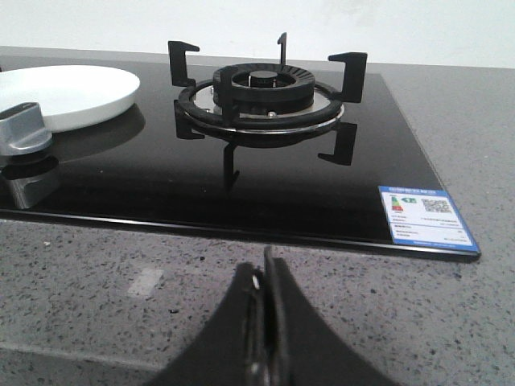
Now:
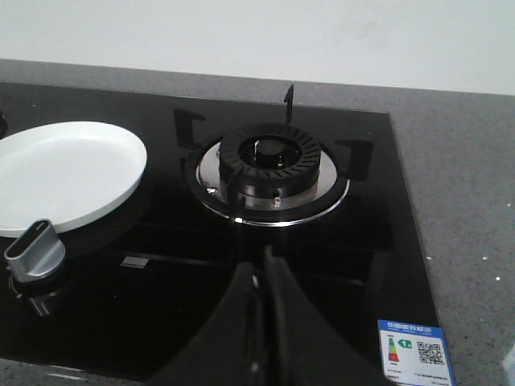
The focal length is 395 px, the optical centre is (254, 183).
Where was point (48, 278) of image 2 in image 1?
[30, 157]
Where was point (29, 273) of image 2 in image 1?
[11, 144]
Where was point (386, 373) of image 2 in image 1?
[390, 217]
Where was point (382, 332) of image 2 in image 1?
[384, 193]
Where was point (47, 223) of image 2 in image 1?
[34, 104]
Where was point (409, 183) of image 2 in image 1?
[404, 114]
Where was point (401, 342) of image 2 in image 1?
[404, 199]
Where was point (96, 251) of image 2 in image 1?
[83, 146]
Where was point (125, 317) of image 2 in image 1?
[111, 185]
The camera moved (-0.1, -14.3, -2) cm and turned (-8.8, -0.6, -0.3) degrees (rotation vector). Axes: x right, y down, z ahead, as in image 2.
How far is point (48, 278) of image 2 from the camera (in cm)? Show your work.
In image 1: (30, 157)
Lens distortion: small
Without the rotation = (30, 157) rotated by (8.8, 0.6, 0.3) degrees = (31, 94)
Parallax in y = 94 - 278 = -184 px
Pixels from centre = 94 - 183 = -89 px
Depth = (focal length · move down - pixels from centre · move ahead) / parallax = (395 · (-14.3) - (-89) · (-2)) / (-184) = (-5648.5 - 178) / (-184) = -5826.5 / (-184) = 31.7 cm
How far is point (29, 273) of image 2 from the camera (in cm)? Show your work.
In image 1: (11, 144)
Lens distortion: small
Without the rotation = (11, 144) rotated by (8.8, 0.6, 0.3) degrees = (10, 80)
Parallax in y = 80 - 273 = -193 px
Pixels from centre = 80 - 183 = -103 px
Depth = (focal length · move down - pixels from centre · move ahead) / parallax = (395 · (-14.3) - (-103) · (-2)) / (-193) = (-5648.5 - 206) / (-193) = -5854.5 / (-193) = 30.3 cm
